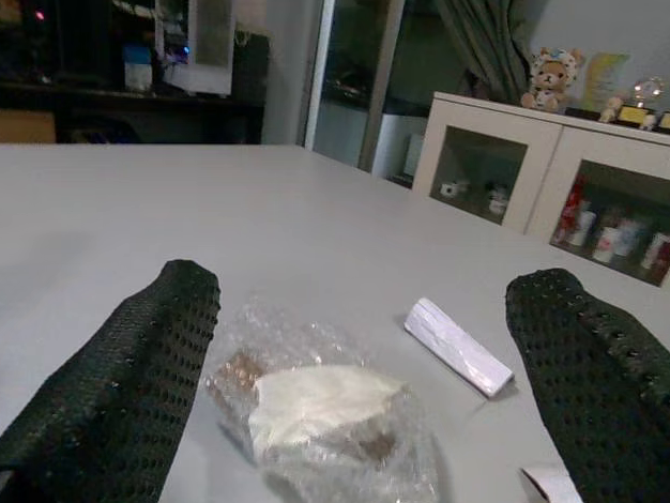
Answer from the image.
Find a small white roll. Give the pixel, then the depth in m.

<458, 346>, 0.338m

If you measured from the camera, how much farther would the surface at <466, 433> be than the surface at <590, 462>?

0.205m

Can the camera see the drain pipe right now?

No

